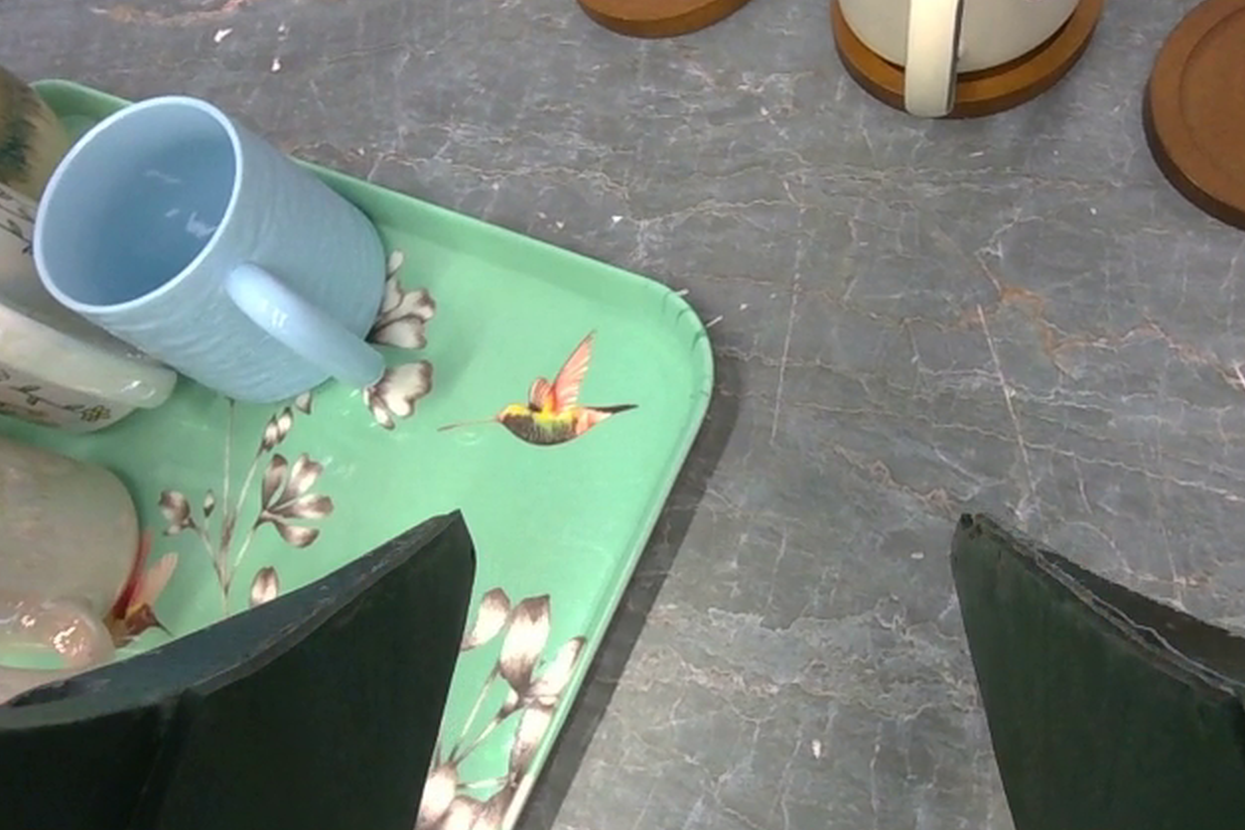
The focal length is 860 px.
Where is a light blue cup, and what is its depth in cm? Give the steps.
Position in the image: (229, 253)
Edge pixels: (165, 362), (286, 157)
Size in pixels = sqrt((286 - 165)^2 + (362 - 157)^2) = 238 px
True size: about 9.1 cm
Distance from the camera = focal length * true size / size in pixels = 860 * 9.1 / 238 = 32.9 cm
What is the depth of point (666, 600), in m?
0.319
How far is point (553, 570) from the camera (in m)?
0.328
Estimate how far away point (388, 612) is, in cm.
11.2
